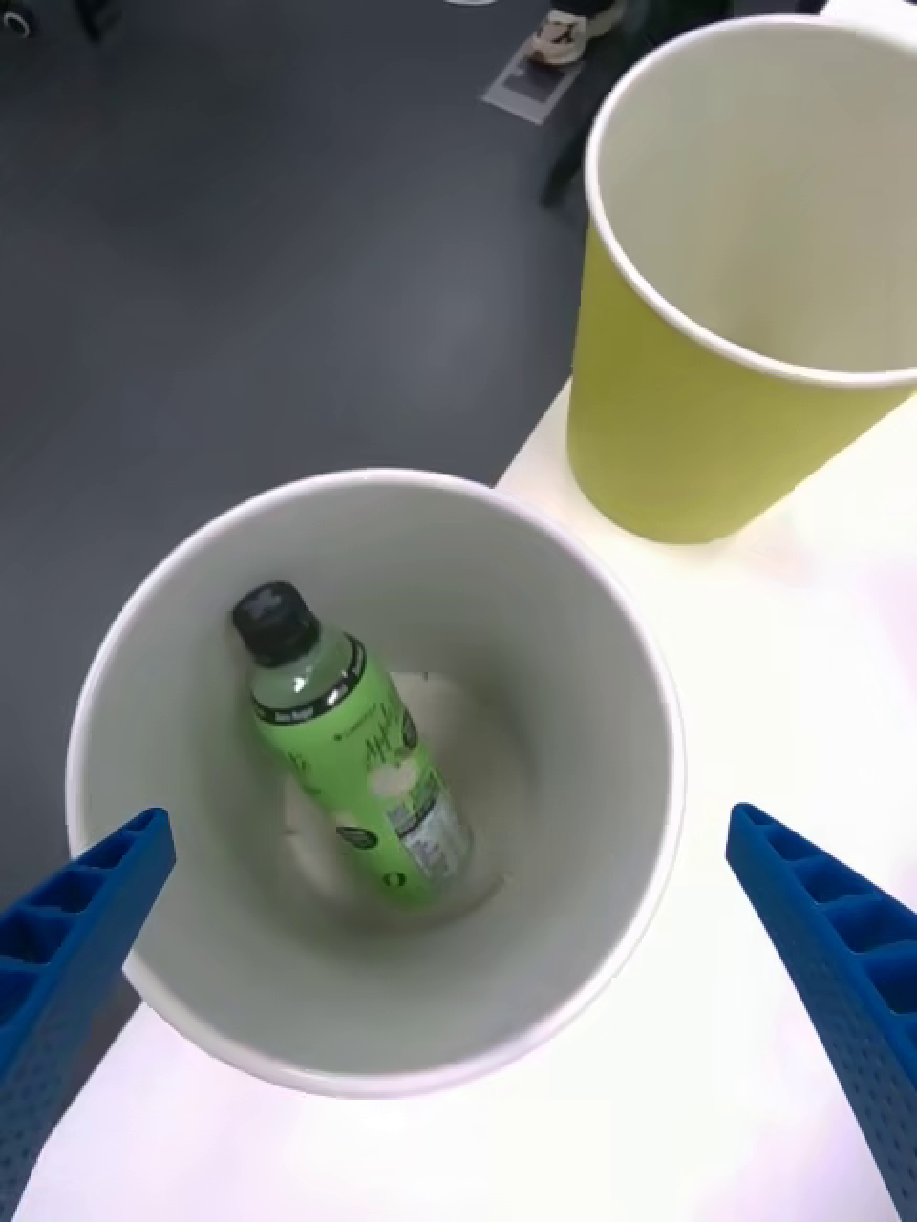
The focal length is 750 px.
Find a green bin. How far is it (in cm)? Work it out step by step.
Location: (669, 442)
Opposite edges: (742, 20), (742, 527)
Size in pixels = 527 - 20 = 507 px
Real size ≈ 27.6 cm
Depth = focal length · real size / size in pixels = 750 · 27.6 / 507 = 40.8 cm
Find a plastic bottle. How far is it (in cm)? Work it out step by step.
Location: (352, 774)
Opposite edges: (296, 779), (402, 701)
Size in pixels = √((402 - 296)² + (779 - 701)²) = 132 px
Real size ≈ 5.9 cm
Depth = focal length · real size / size in pixels = 750 · 5.9 / 132 = 33.5 cm
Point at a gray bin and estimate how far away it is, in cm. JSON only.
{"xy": [612, 917], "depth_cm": 25.2}
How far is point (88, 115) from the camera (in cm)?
165.8
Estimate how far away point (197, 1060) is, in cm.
42.2
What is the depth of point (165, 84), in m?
1.691
